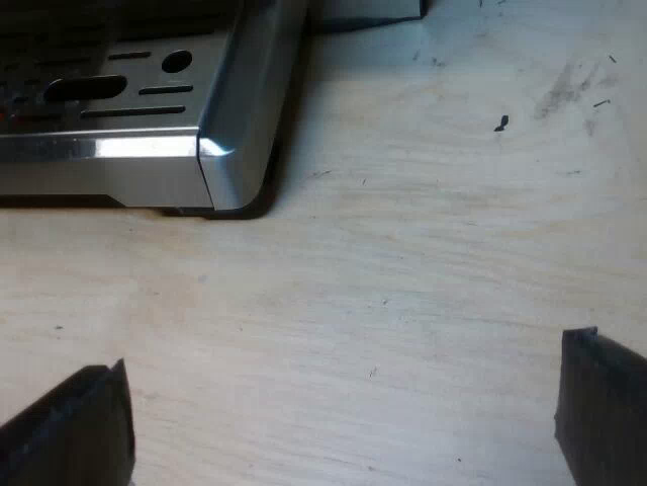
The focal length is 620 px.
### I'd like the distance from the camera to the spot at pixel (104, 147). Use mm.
340 millimeters.

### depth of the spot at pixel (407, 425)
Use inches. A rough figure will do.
11 inches.

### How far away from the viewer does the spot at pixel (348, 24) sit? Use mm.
431 millimeters.

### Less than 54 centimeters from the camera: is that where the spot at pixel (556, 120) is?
Yes.

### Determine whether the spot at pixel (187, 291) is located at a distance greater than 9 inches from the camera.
Yes.

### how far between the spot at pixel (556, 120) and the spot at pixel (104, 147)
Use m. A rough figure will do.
0.25 meters.

